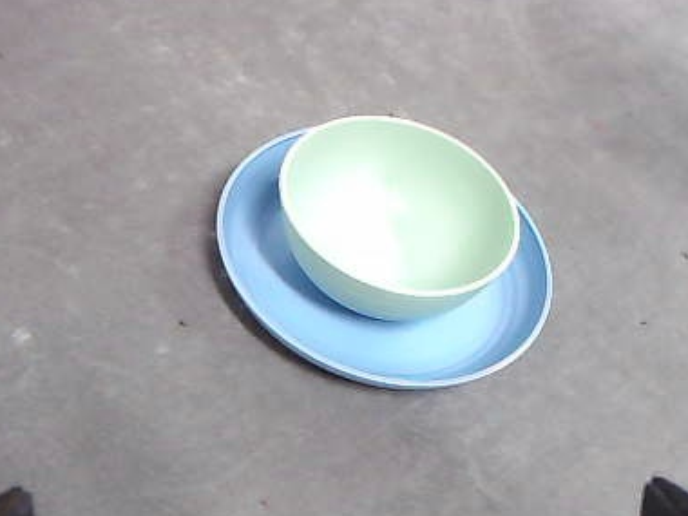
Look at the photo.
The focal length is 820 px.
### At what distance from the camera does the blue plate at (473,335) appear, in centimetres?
47.0 cm

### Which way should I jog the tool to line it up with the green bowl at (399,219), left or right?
Right

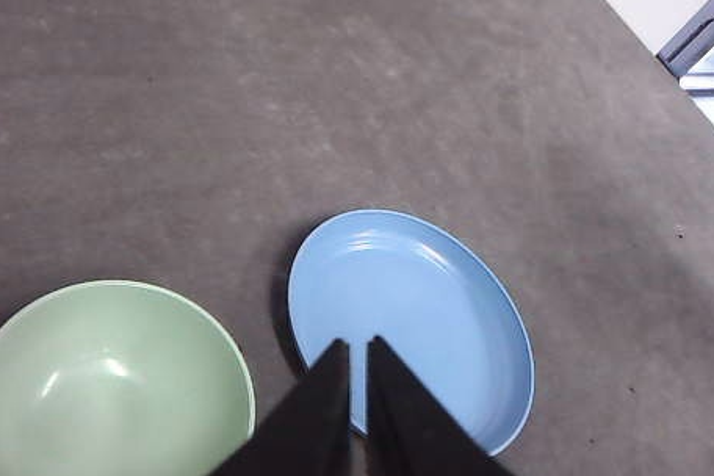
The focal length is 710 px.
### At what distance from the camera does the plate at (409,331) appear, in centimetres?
52.8 cm

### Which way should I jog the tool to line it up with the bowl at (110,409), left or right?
Left

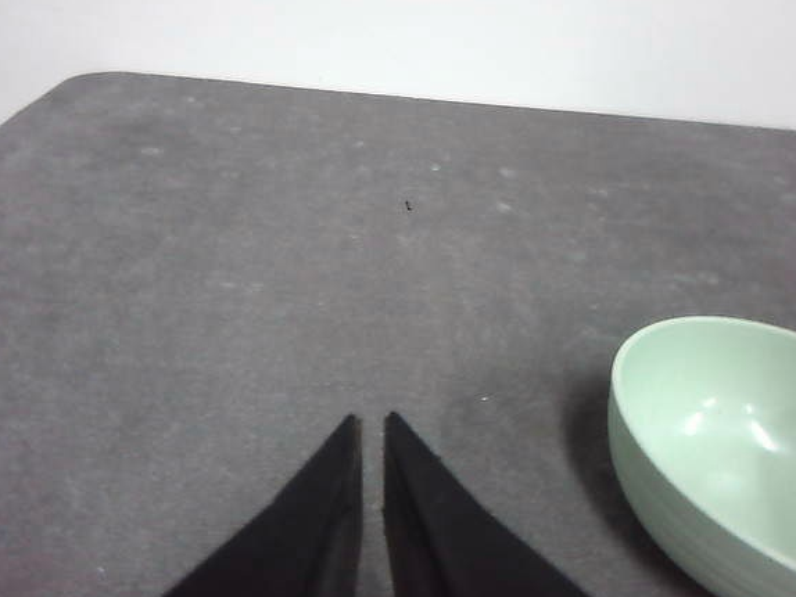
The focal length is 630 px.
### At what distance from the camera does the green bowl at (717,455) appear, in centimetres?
27.5 cm

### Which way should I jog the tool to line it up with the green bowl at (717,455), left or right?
Right

